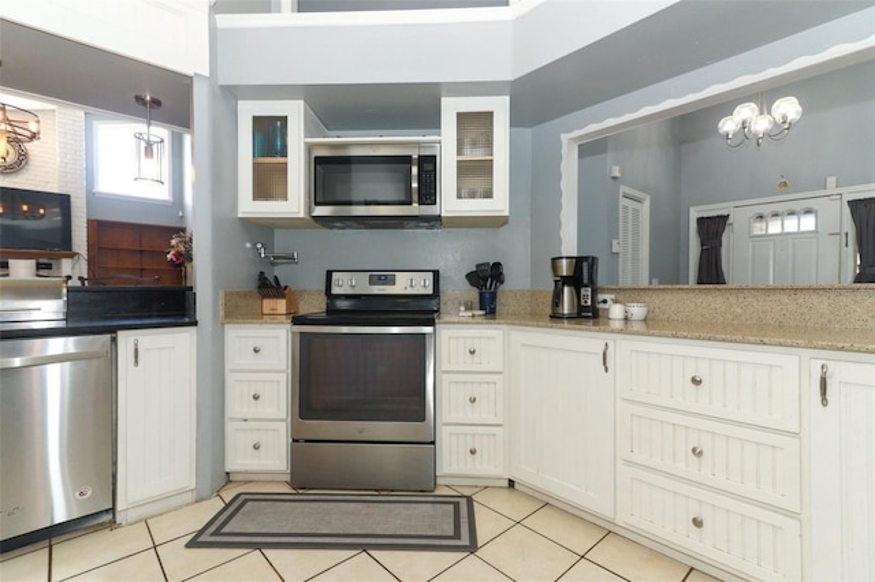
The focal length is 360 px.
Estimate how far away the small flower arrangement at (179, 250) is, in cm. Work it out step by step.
Edge pixels: (179, 231), (179, 266)
True span ≈ 23.6 cm
Apparent span = 266 − 231 = 35 px
Distance from the camera = focal length × true span ÷ apparent span = 360 × 23.6 ÷ 35 = 242.7 cm
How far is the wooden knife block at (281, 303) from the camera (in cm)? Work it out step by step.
Edge pixels: (260, 301), (296, 301)
True span ≈ 23.6 cm
Apparent span = 296 − 260 = 36 px
Distance from the camera = focal length × true span ÷ apparent span = 360 × 23.6 ÷ 36 = 236.0 cm
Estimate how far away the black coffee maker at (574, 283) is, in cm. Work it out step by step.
Edge pixels: (573, 256), (573, 318)
True span ≈ 35.0 cm
Apparent span = 318 − 256 = 62 px
Distance from the camera = focal length × true span ÷ apparent span = 360 × 35.0 ÷ 62 = 203.2 cm
